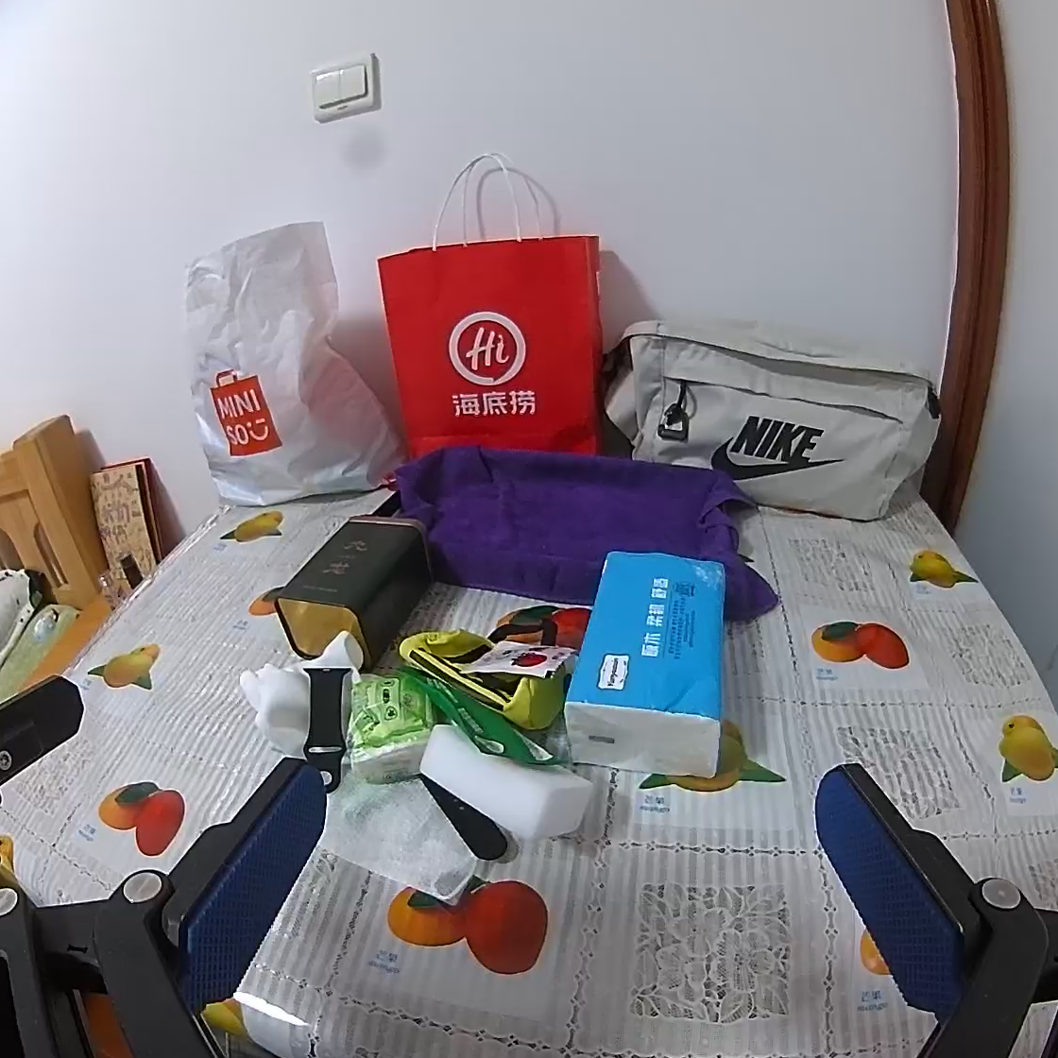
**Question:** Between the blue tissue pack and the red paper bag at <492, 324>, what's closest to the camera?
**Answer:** blue tissue pack

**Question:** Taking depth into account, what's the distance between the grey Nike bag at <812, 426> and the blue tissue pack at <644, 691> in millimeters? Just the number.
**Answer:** 385

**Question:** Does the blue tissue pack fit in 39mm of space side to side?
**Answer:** No

